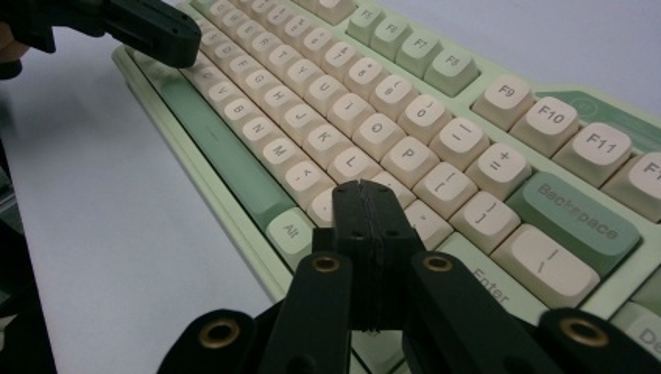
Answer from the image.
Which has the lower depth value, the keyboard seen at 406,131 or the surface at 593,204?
the surface at 593,204
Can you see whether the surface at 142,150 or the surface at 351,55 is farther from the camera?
the surface at 142,150
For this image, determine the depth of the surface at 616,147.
5 inches
